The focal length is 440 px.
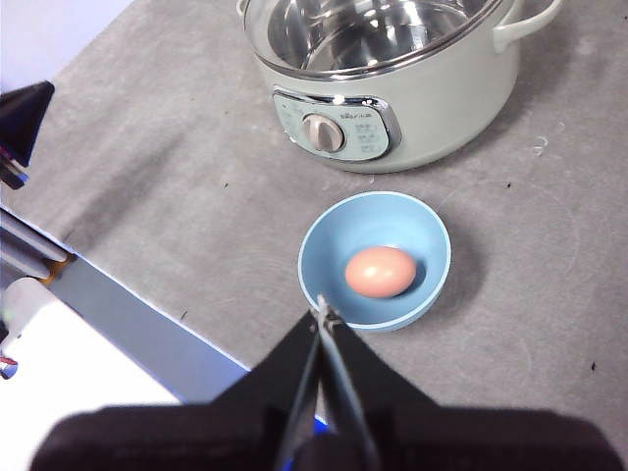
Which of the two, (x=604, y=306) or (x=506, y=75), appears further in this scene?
(x=506, y=75)

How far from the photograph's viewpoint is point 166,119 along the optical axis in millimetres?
613

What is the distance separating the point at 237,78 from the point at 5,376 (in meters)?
0.45

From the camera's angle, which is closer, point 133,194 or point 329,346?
point 329,346

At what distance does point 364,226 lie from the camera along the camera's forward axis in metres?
0.40

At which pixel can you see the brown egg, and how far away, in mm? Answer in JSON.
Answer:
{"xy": [379, 272], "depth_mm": 348}

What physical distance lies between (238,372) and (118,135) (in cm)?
40.9

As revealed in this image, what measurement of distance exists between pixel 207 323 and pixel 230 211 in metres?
0.13

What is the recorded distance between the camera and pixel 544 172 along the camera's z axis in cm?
39.7

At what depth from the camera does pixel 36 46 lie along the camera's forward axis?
130.9 centimetres

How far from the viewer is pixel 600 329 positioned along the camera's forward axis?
1.051 feet

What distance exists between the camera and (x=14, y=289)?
0.52 metres

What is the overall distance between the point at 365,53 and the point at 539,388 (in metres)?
0.37

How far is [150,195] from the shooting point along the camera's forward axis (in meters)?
0.54

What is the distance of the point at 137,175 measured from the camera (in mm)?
569

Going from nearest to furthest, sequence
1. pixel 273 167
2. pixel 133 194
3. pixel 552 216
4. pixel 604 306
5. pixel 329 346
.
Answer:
1. pixel 329 346
2. pixel 604 306
3. pixel 552 216
4. pixel 273 167
5. pixel 133 194

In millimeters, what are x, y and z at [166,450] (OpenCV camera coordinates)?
(-18, 26, 52)

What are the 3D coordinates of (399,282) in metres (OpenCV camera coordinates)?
(0.061, 0.038, 0.345)
